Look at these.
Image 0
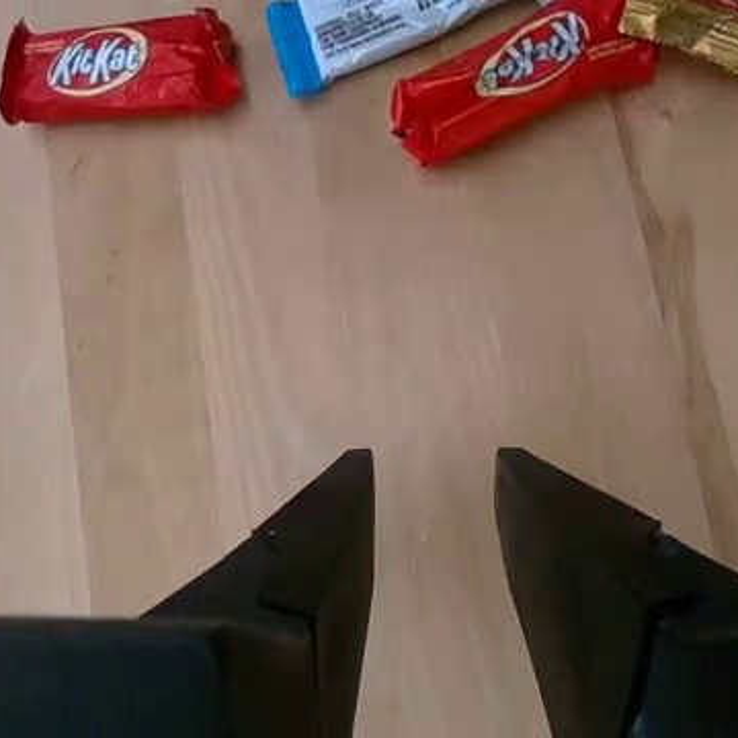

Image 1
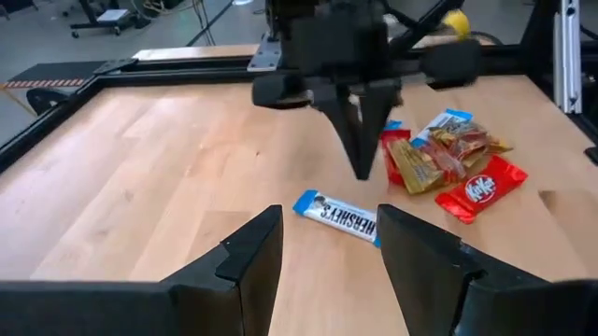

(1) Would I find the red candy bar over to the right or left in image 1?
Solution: Right
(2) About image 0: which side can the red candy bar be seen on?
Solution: Left
